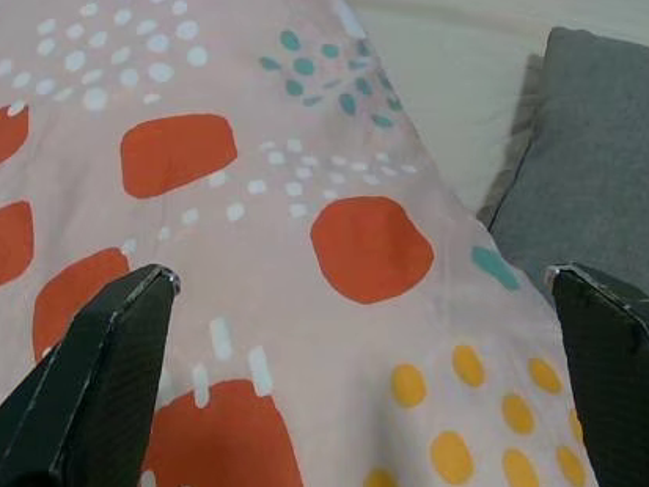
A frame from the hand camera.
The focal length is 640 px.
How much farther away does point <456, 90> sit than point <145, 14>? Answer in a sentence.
The depth offset of point <456, 90> relative to point <145, 14> is 0.139 m.
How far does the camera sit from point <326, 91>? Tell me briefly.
Point <326, 91> appears at a camera distance of 0.355 m.
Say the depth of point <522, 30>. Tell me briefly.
From the lens, point <522, 30> is about 0.565 m away.
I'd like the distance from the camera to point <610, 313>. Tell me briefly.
Measured from the camera, point <610, 313> is 0.093 m away.
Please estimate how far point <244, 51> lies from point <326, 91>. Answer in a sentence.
The segment joining point <244, 51> and point <326, 91> has a length of 0.053 m.
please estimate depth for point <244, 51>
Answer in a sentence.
The estimated depth of point <244, 51> from the camera is 0.362 m.
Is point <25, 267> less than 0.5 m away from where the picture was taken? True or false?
true
